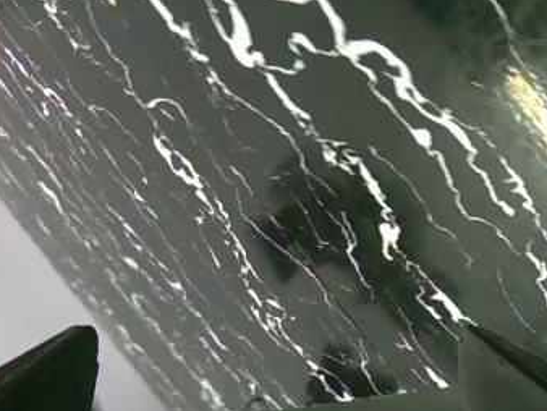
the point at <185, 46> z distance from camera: 30.6 centimetres.
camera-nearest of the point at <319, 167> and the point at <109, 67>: The point at <319, 167>.
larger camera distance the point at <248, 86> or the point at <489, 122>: The point at <248, 86>.
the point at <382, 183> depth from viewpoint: 25.4 centimetres.
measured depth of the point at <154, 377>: 79.2 centimetres.
